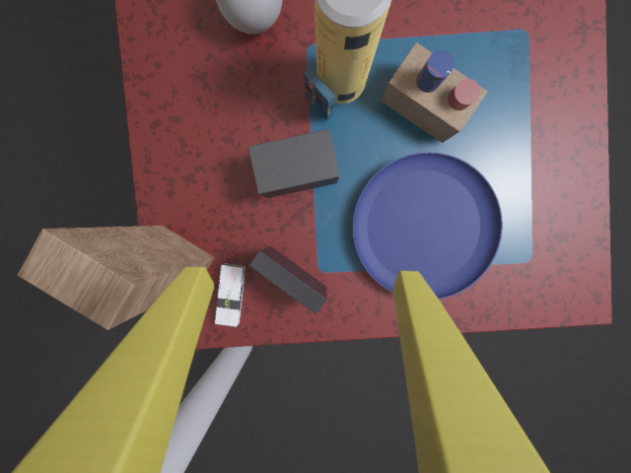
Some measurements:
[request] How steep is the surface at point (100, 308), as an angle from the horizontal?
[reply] 0°
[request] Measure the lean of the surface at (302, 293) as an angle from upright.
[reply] 90°
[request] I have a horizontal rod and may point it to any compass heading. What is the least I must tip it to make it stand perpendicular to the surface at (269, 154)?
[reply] 90°
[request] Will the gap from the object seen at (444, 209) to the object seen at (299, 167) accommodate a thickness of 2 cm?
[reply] yes
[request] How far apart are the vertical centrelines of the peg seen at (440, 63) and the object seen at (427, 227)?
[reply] 14 cm
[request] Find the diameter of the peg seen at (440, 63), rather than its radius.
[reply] 2 cm
